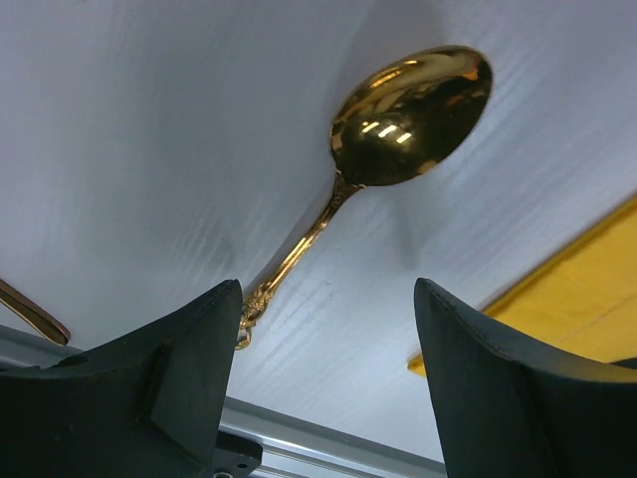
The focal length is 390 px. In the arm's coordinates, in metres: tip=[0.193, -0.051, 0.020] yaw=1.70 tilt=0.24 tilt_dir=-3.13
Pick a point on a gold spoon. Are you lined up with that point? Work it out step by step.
Gold spoon: at (405, 119)
Going straight down, the gripper lands at: (325, 273)
Gap right in the picture ≈ 0.022 m
Gap up in the picture ≈ 0.068 m
Picture right, in the arm's axes = (cos(yaw), sin(yaw)) = (cos(1.70), sin(1.70)) = (-0.129, 0.992)
Picture up, in the arm's axes = (-sin(yaw), cos(yaw)) = (-0.992, -0.129)
Move = gap right × picture right + gap up × picture up = 0.022 × (-0.129, 0.992) + 0.068 × (-0.992, -0.129) = (-0.070, 0.013) m
New position = tip + move = (0.193, -0.051) + (-0.070, 0.013) = (0.123, -0.038) m
Distance to move = √((-0.070)² + 0.013²) = 0.071 m
Lined up (within 0.02 m)? 0.071 ≥ 0.02, so no
